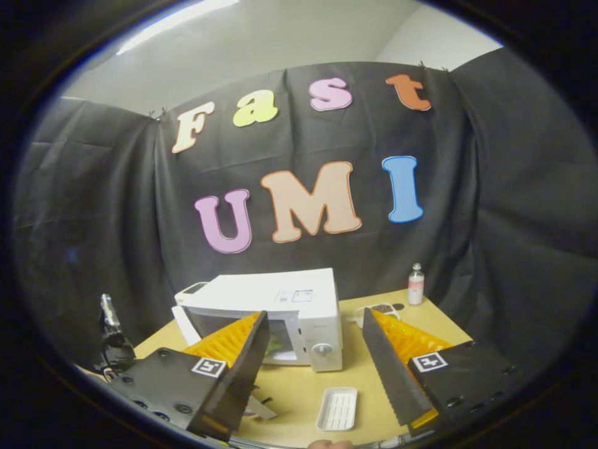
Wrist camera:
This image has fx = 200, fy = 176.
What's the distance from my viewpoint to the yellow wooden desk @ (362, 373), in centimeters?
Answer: Approximately 36.2 cm.
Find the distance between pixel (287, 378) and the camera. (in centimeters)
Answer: The depth is 38.6 cm.
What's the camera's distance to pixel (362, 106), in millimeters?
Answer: Maybe 724 mm.
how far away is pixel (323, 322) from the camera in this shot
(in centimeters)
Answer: The depth is 35.2 cm.
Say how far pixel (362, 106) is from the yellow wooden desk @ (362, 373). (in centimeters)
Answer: The distance is about 110.3 cm.
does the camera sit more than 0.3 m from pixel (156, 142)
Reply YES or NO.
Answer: YES.
